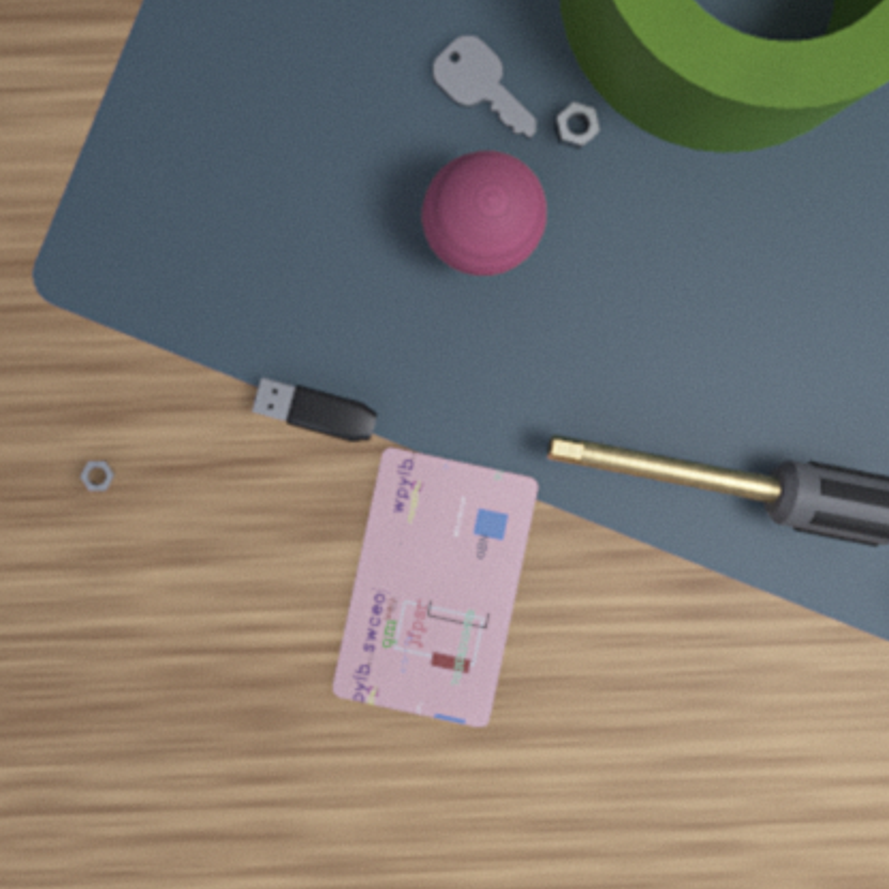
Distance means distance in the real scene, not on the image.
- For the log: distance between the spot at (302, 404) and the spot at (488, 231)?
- roughly 84 millimetres
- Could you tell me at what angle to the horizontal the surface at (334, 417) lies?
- roughly 1 degree
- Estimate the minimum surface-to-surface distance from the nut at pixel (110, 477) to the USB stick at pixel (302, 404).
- roughly 51 millimetres
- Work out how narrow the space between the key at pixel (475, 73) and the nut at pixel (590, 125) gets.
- roughly 7 millimetres
